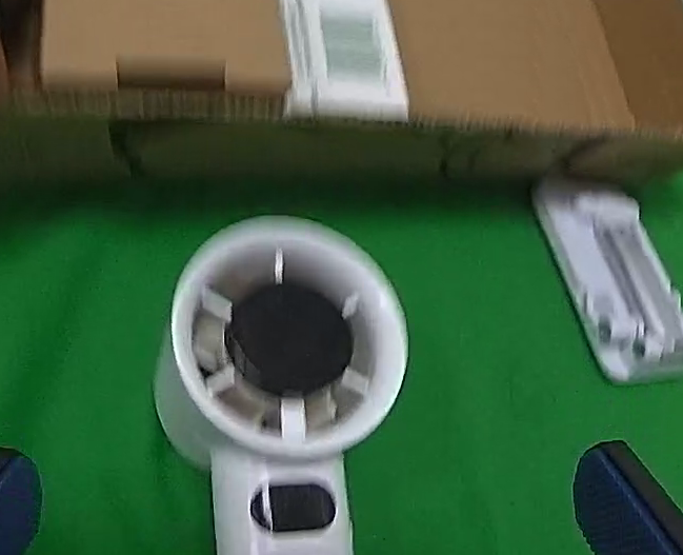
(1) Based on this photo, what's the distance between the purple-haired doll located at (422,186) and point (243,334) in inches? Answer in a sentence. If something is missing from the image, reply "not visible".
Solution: not visible
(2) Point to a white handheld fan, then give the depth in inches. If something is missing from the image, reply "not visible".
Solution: (290,480), 6.0 inches
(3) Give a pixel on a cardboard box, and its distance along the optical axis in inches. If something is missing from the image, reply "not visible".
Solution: (201,154), 8.9 inches
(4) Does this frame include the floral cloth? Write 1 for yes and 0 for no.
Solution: 0
